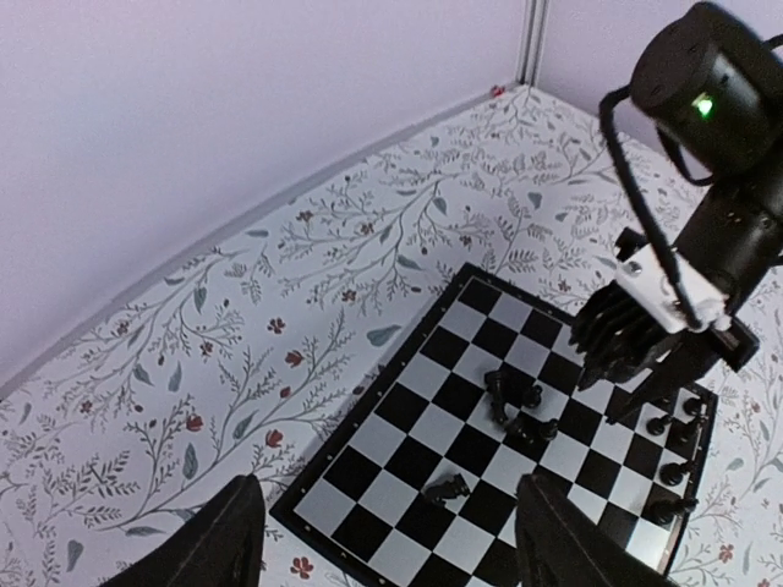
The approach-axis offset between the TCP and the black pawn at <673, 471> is 10cm.
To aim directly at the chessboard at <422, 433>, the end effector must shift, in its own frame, down.
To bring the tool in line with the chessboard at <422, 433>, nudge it right.
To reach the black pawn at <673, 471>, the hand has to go right.
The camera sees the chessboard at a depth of 30cm.
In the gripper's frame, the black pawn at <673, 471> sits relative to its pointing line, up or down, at 15cm down.
